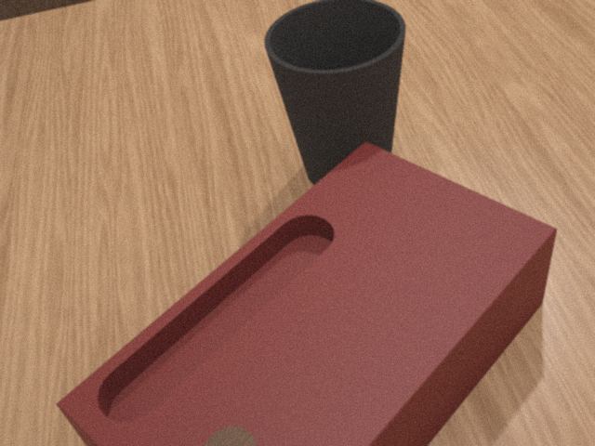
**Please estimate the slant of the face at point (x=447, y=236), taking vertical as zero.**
roughly 90°

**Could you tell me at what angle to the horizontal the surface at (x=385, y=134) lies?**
roughly 83°

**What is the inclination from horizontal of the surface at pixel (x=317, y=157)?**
roughly 83°

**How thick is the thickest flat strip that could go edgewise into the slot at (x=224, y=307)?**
roughly 2.8 cm

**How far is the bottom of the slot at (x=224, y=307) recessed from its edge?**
roughly 1.5 cm

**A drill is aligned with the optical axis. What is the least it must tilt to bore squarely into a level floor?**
roughly 45°

